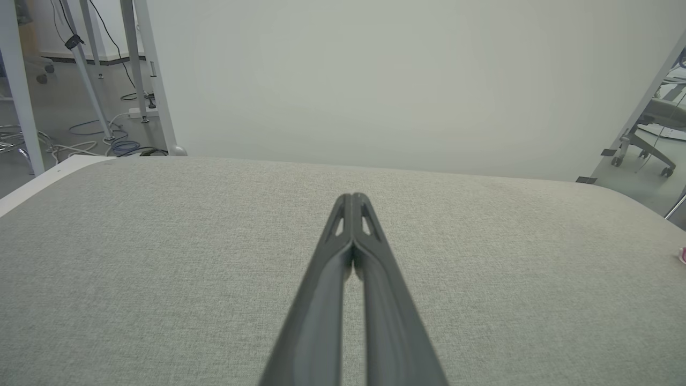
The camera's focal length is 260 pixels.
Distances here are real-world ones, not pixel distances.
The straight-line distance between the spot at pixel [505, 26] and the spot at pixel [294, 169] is 0.533 m.
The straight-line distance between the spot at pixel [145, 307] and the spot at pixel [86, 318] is 0.044 m.
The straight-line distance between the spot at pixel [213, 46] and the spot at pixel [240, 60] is 0.062 m.
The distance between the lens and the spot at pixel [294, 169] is 0.446 m.
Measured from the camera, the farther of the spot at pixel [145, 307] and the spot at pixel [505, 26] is the spot at pixel [505, 26].
